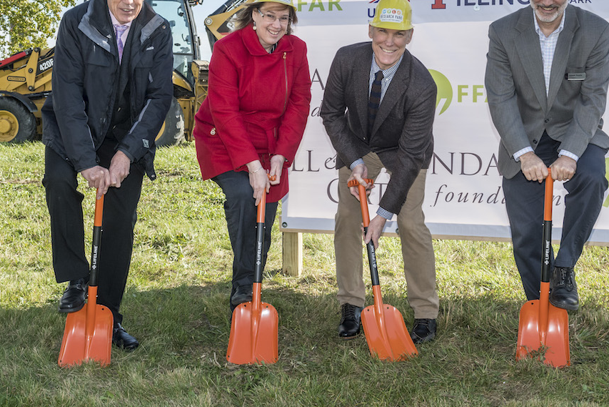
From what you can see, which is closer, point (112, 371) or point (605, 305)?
point (112, 371)

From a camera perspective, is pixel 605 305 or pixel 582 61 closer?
pixel 582 61

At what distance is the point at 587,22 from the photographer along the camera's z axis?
420 centimetres

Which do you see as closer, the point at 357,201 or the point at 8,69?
the point at 357,201

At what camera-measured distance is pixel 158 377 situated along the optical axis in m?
3.73

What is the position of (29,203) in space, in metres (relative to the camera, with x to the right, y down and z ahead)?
(-2.82, 0.00, 8.06)

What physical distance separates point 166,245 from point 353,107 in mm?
2666

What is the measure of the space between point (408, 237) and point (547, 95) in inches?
41.5

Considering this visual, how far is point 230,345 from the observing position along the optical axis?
4.03 metres

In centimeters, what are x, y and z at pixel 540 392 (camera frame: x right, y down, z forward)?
(107, 85, 372)

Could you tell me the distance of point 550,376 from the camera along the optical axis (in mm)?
3839

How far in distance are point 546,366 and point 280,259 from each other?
8.83 feet

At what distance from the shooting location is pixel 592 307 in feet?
16.4

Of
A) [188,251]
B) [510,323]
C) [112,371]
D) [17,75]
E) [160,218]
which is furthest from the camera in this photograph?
[17,75]

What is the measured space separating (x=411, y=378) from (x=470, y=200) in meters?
1.76

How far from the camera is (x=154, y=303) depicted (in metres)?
4.96

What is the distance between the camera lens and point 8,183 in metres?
9.21

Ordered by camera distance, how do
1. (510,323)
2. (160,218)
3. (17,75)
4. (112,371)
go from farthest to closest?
(17,75)
(160,218)
(510,323)
(112,371)

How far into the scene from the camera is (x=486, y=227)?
5216 mm

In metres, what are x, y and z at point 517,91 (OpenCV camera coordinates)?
(1.15, -0.61, 4.34)

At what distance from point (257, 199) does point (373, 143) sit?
72 centimetres

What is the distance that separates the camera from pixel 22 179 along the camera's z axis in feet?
31.4

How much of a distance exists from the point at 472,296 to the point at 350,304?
41.5 inches
